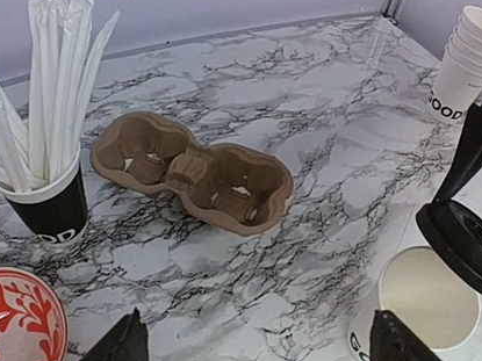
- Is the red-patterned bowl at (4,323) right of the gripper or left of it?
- Left, as far as I can tell.
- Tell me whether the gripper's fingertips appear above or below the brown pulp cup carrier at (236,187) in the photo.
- In the photo, the gripper's fingertips are below the brown pulp cup carrier at (236,187).
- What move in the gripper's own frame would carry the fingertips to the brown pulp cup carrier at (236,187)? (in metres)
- The gripper should go 0.023m left, 0.152m down and 0.308m forward.
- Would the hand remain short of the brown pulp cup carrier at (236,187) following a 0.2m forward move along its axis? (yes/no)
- yes
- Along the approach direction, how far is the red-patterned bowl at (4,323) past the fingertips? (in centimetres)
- 11.1cm more.
